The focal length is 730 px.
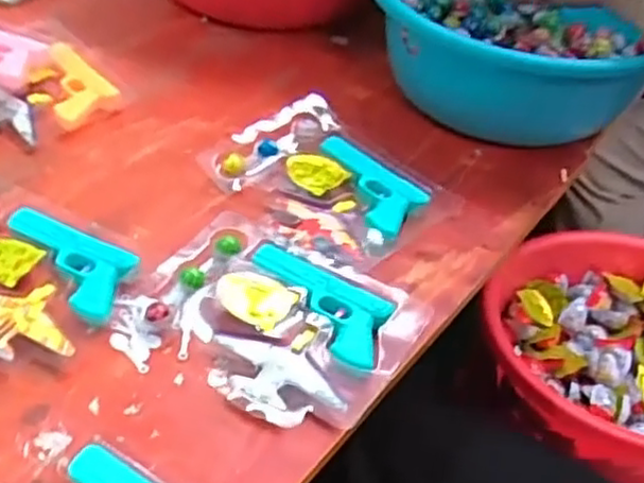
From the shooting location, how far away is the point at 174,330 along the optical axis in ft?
1.585

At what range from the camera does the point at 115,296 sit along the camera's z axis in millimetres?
498

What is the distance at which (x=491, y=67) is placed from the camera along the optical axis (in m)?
0.585

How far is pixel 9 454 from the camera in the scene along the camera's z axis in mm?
402

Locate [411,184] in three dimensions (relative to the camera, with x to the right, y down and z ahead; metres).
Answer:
(0.069, -0.041, 0.599)

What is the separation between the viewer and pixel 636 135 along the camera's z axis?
1.127 meters

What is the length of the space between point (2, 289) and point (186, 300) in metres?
0.122

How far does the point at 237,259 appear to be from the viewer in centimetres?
51.8

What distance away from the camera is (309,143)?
0.618 meters

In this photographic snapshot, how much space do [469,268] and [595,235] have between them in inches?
16.22

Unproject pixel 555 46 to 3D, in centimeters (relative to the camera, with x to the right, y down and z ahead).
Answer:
(22.3, -18.2, 76.4)

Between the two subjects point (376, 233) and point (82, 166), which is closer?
point (376, 233)

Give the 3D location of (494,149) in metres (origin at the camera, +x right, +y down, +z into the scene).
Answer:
(0.148, -0.075, 0.667)

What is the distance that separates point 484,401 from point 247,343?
0.394 meters

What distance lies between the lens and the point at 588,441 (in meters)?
0.689

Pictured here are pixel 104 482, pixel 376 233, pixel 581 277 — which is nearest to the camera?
pixel 104 482

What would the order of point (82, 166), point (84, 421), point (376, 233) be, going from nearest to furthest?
point (84, 421), point (376, 233), point (82, 166)

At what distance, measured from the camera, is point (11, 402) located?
1.408 ft

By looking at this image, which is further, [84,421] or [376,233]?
[376,233]

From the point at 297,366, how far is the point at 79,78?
1.219 feet

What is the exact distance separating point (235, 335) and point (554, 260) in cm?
54.3

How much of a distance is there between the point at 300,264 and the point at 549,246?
0.468 meters
